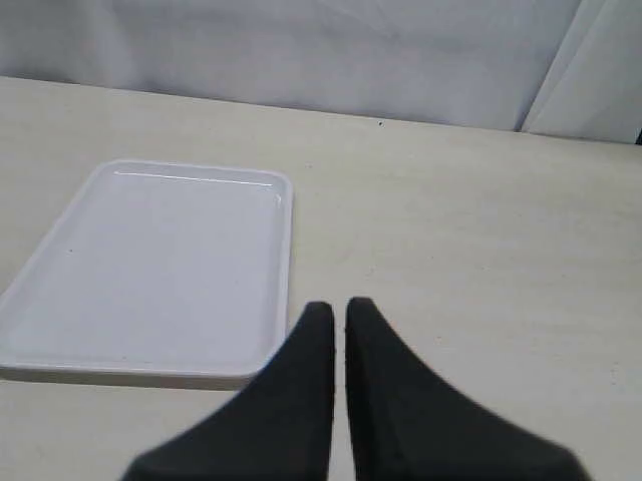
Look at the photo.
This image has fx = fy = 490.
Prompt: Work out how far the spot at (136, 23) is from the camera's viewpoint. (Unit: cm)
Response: 68.0 cm.

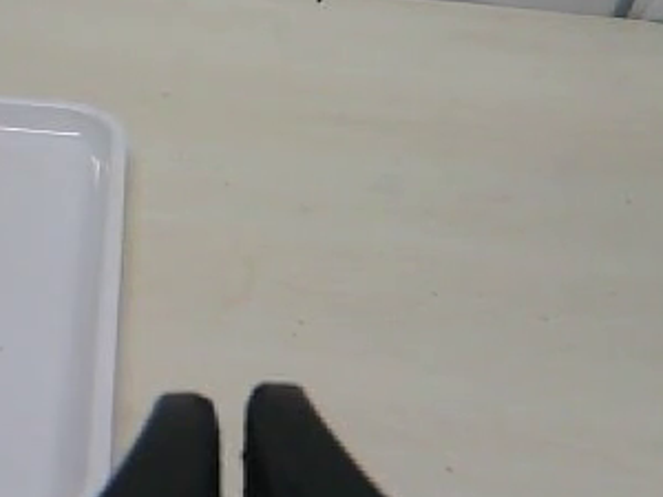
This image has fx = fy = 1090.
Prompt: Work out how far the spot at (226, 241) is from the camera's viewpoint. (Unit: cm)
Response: 47.9 cm.

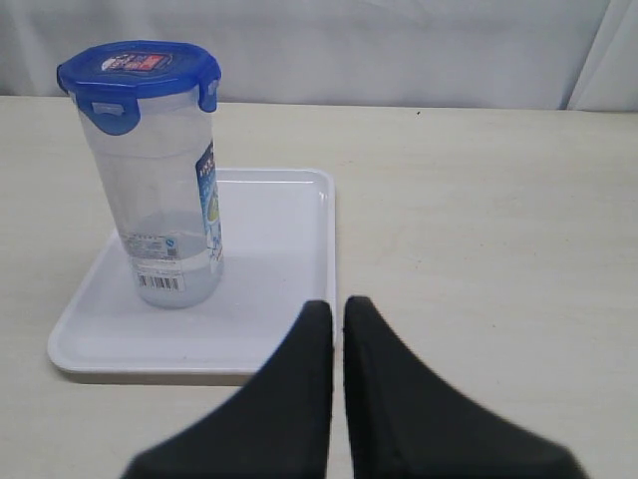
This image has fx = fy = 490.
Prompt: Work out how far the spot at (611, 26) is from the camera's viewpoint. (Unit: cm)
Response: 62.8 cm.

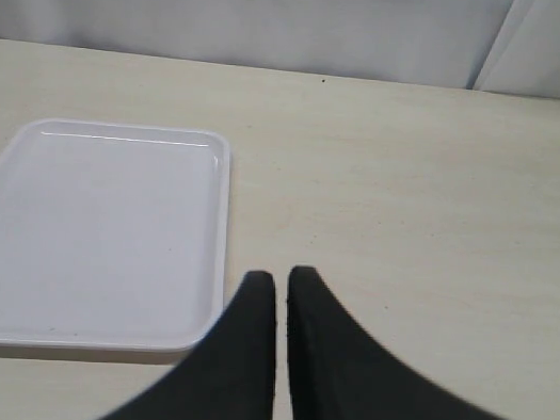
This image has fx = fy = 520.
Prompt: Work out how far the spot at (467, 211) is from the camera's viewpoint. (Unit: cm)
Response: 50.5 cm.

